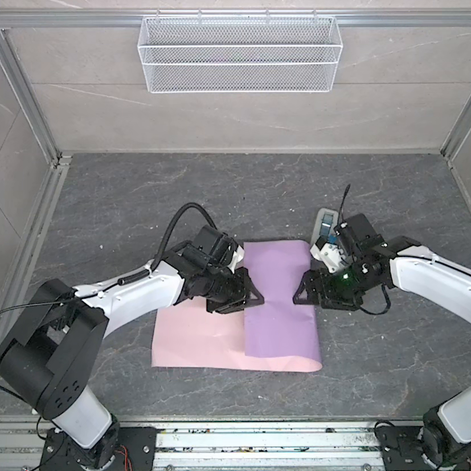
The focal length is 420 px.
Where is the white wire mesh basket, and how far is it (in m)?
(174, 61), 0.952 m
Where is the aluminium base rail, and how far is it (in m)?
(199, 464), 0.743 m
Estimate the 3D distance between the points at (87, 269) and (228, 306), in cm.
39.6
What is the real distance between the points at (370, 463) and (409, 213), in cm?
59.8
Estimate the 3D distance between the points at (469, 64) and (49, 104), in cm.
110.4
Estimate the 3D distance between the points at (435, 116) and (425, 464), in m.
0.853
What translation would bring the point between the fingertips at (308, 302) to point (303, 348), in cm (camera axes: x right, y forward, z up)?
-2.3, -7.7, -6.7
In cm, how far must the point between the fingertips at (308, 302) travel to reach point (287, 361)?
12.6
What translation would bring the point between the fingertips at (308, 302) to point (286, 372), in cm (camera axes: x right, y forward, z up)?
-5.1, -3.9, -13.1
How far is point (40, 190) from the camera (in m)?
1.213
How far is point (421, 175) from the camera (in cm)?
118.7
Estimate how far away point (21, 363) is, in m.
0.460
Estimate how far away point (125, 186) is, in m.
1.157
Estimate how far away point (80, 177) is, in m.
1.178
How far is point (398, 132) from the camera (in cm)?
121.3
